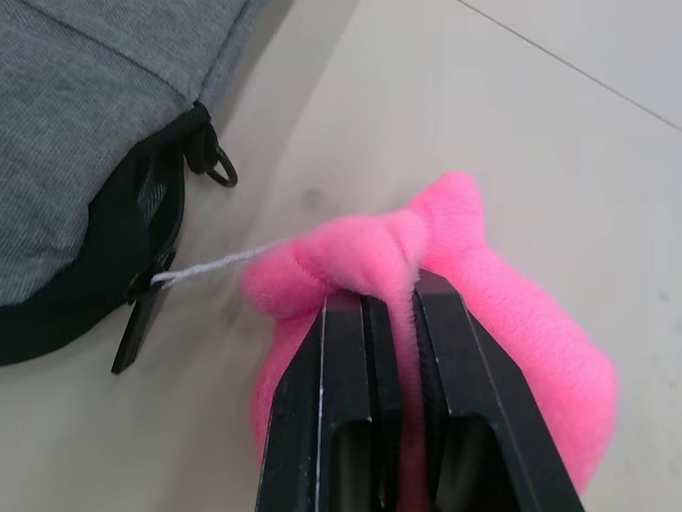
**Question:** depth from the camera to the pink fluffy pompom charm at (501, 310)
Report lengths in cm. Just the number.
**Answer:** 9.4

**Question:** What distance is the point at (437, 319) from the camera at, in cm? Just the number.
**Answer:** 6.7

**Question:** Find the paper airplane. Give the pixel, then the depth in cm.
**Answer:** Paper airplane not found

